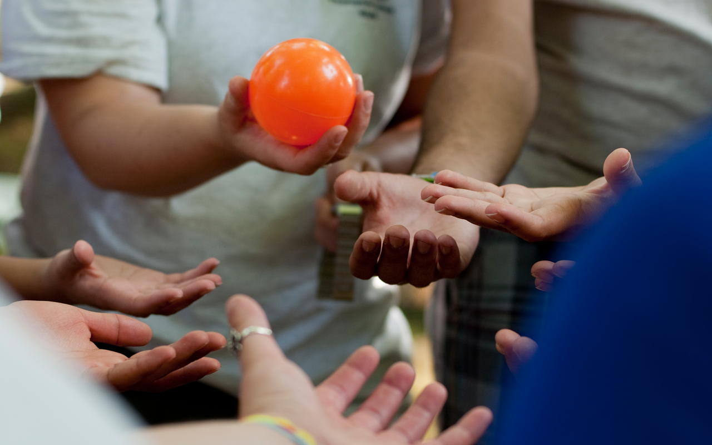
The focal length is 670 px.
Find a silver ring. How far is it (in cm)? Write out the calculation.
Location: (242, 335)
Edge pixels: (227, 344), (271, 329)
Span in pixels = sqrt((271 - 227)^2 + (344 - 329)^2) = 46 px
Real span ≈ 2.1 cm
Depth = focal length * real span / span in pixels = 670 * 2.1 / 46 = 30.6 cm
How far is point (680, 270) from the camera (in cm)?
23.0
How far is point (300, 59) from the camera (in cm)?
37.5
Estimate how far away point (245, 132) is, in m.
0.410
